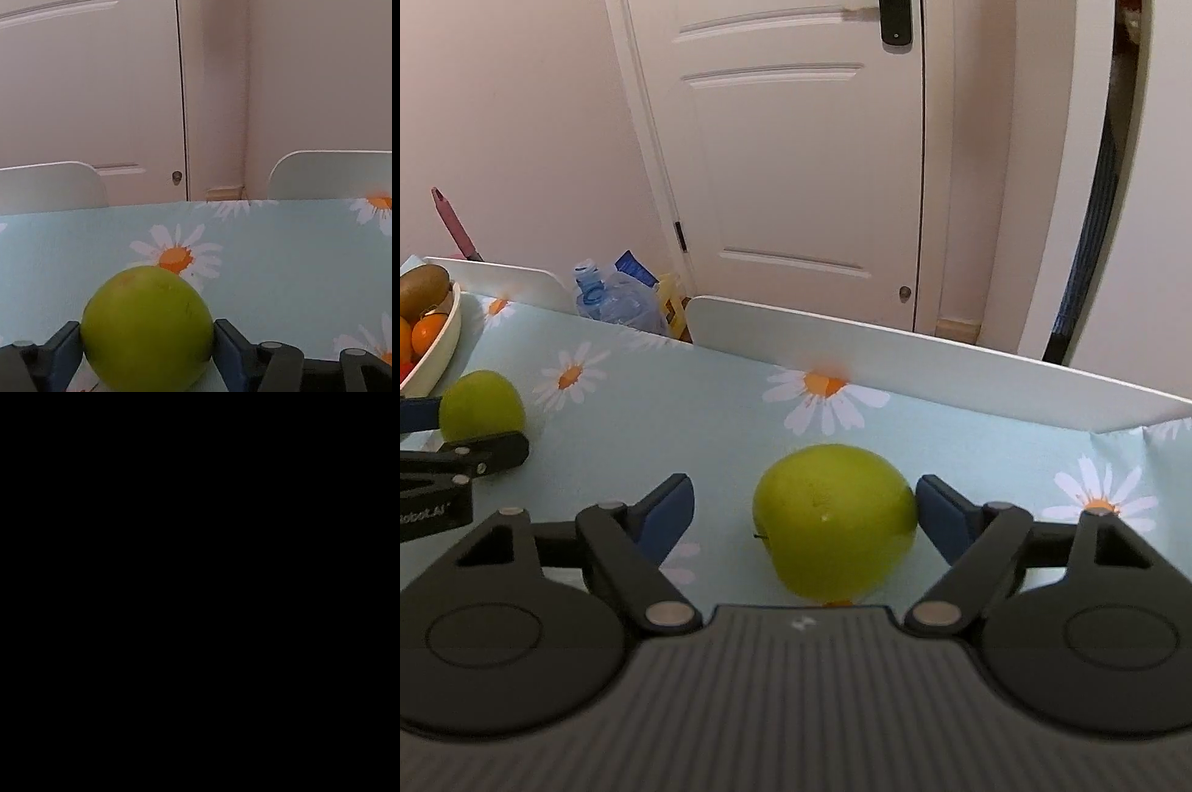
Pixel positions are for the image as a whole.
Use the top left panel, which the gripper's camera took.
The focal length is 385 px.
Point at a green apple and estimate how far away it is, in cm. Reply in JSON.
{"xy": [147, 333], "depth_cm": 12.7}
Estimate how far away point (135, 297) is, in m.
0.132
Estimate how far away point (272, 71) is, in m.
0.764
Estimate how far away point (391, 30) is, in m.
0.292
